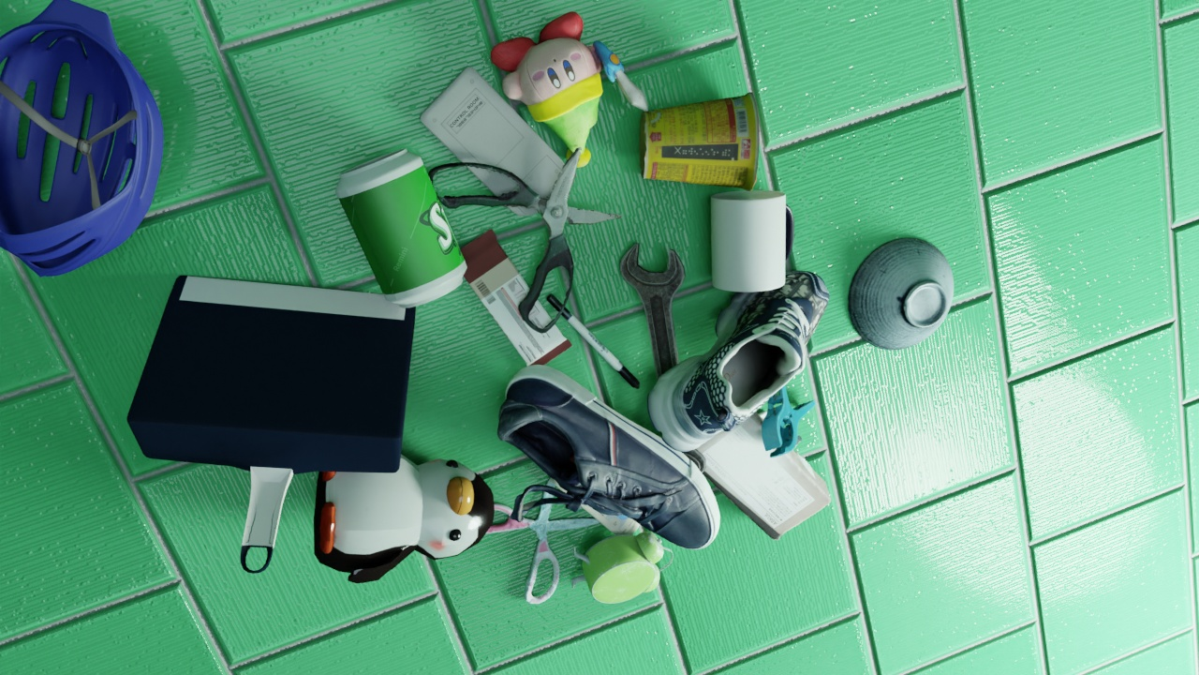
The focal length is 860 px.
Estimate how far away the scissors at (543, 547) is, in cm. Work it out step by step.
Edges: (494, 524), (596, 524)
True size across the view ~ 11.9 cm
Apparent size = 596 - 494 = 102 px
Distance from the camera = focal length * true size / apparent size = 860 * 11.9 / 102 = 100.3 cm
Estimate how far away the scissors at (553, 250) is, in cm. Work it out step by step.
Edges: (434, 167), (549, 330)
True size across the view ~ 20.5 cm
Apparent size = sqrt((549 - 434)**2 + (330 - 167)**2) = 199 px
Distance from the camera = focal length * true size / apparent size = 860 * 20.5 / 199 = 88.6 cm
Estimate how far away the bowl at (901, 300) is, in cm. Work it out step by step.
Edges: (901, 237), (901, 348)
True size across the view ~ 12.9 cm
Apparent size = 348 - 237 = 111 px
Distance from the camera = focal length * true size / apparent size = 860 * 12.9 / 111 = 99.9 cm
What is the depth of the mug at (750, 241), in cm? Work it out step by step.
Edges: (750, 190), (750, 293)
True size across the view ~ 11.2 cm
Apparent size = 293 - 190 = 103 px
Distance from the camera = focal length * true size / apparent size = 860 * 11.2 / 103 = 93.5 cm
